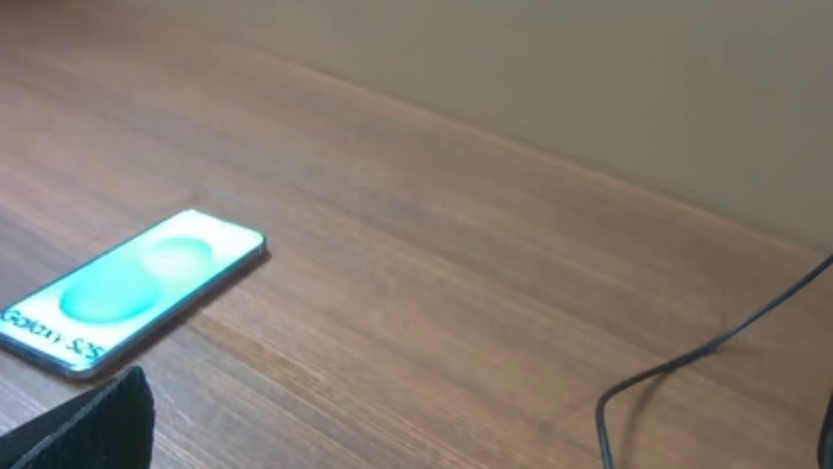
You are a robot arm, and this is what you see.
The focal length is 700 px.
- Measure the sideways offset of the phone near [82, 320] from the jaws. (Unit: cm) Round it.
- Left 21 cm.
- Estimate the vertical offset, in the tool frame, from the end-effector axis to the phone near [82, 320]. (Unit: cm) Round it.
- Down 15 cm.
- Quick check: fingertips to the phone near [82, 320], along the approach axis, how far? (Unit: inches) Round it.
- 8 in.
